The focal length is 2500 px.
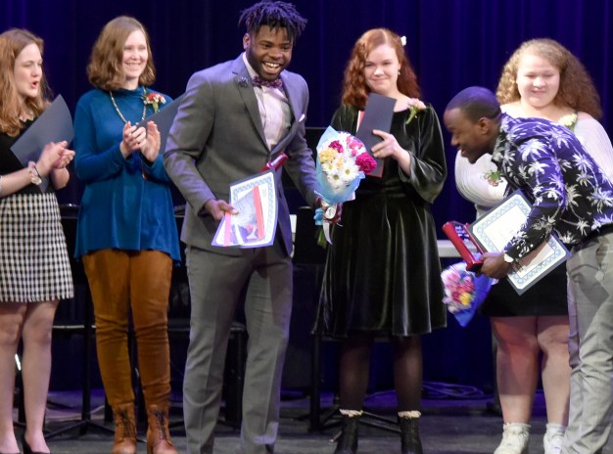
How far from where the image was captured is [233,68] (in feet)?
29.0

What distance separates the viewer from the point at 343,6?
15.8 metres

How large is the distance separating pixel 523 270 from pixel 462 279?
70 centimetres

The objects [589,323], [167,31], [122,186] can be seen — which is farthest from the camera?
[167,31]

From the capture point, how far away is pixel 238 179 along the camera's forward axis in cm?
877

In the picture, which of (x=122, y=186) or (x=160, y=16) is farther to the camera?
(x=160, y=16)

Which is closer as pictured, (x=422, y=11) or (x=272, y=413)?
(x=272, y=413)

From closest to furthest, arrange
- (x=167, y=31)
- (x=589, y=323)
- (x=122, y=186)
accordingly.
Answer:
(x=589, y=323), (x=122, y=186), (x=167, y=31)

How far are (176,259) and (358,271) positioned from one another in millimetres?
822

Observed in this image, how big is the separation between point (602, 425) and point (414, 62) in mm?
7718

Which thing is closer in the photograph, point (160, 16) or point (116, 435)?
point (116, 435)

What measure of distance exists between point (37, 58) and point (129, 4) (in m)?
5.36

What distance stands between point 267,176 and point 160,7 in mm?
7314

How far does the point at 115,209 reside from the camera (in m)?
9.96

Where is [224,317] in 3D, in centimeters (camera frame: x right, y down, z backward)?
(-29, 32, -883)

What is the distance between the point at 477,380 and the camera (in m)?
15.9

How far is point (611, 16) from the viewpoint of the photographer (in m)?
15.8

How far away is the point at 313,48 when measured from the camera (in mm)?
15781

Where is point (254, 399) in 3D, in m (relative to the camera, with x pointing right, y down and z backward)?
(-0.19, 0.62, -8.91)

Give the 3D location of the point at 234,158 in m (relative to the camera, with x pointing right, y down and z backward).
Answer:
(-0.25, -0.24, -8.81)

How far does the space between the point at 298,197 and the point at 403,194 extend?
5775 mm

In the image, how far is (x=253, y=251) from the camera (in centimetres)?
877

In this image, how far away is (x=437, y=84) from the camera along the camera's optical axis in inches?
623
